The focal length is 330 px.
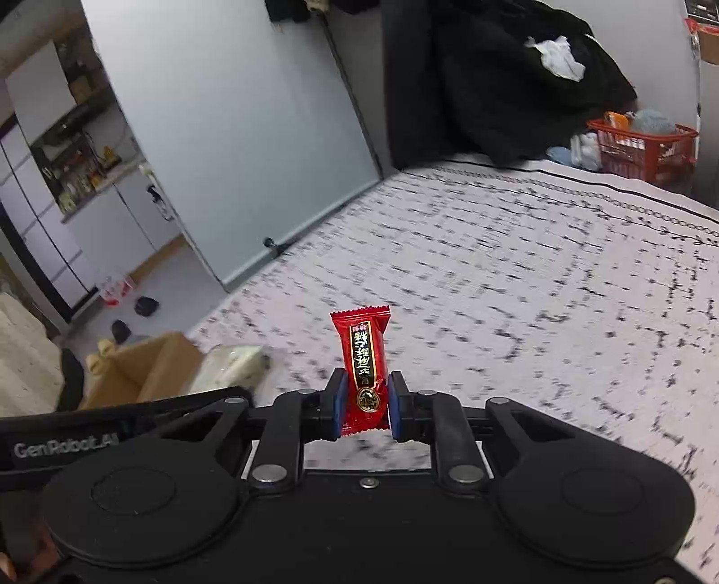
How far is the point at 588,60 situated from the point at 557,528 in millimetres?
659

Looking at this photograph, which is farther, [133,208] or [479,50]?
[133,208]

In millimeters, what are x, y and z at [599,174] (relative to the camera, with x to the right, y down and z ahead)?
(304, -161, 345)

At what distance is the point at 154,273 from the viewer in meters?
2.003

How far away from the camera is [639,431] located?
144 mm

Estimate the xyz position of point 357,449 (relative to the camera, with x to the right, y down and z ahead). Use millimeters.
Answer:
(-9, 110, 225)

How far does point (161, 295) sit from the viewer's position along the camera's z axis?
5.485ft

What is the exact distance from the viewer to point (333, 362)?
29.9 cm

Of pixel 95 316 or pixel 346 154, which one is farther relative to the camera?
pixel 95 316

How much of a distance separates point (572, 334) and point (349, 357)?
0.180 meters

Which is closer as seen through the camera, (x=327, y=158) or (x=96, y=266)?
(x=327, y=158)

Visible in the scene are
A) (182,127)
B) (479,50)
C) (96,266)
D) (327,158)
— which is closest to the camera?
(479,50)

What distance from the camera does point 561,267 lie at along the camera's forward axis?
275mm

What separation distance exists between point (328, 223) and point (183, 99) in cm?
99.2

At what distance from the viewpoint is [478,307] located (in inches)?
11.06

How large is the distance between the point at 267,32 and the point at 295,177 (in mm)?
674

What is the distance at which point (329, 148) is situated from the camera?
1390 mm

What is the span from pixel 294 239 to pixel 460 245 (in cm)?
118.2

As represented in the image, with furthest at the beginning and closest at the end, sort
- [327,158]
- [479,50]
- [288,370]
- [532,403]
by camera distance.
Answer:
[327,158] → [479,50] → [288,370] → [532,403]

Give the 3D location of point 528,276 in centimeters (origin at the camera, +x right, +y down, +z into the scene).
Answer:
(14.6, -1.8, 28.3)

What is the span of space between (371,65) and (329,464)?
1.380 m

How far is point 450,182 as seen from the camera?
462mm

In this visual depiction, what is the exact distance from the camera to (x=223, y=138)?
110.8 centimetres
